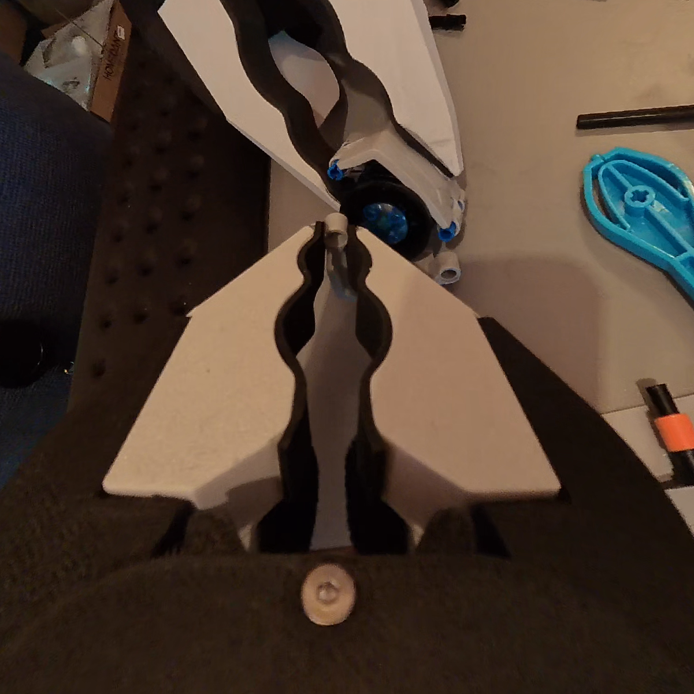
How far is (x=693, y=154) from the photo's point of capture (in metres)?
0.138

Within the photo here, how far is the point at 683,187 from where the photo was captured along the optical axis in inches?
5.11

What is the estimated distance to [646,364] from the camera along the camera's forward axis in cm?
13.8

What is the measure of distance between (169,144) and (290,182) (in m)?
0.067

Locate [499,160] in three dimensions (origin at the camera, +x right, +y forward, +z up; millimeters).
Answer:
(56, 164, 71)

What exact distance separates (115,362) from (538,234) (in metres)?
0.177

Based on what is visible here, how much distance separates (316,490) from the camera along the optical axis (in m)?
0.176

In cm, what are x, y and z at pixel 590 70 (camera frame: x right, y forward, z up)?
(8.7, 15.3, 10.0)

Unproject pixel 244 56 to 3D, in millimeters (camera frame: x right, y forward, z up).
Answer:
(-34, 138, 97)

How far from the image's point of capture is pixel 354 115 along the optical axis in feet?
0.625

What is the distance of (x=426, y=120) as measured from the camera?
0.131 meters

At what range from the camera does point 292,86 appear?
162 mm

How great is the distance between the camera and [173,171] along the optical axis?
0.681ft

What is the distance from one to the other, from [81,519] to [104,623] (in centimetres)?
1.6

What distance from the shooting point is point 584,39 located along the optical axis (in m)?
0.156
